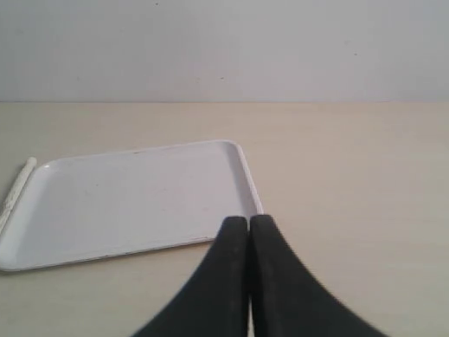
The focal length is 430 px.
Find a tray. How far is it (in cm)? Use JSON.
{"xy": [86, 208], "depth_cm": 46.6}
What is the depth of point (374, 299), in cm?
34.9
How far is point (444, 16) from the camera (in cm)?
60.9
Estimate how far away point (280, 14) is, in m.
0.633
